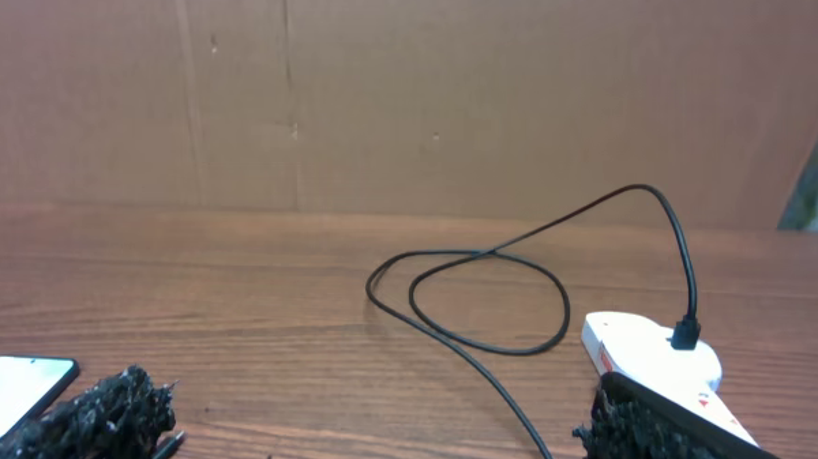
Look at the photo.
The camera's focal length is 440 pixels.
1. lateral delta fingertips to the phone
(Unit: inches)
Maybe 10.8 inches left.
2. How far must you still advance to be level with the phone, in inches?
That'd be 7.0 inches.
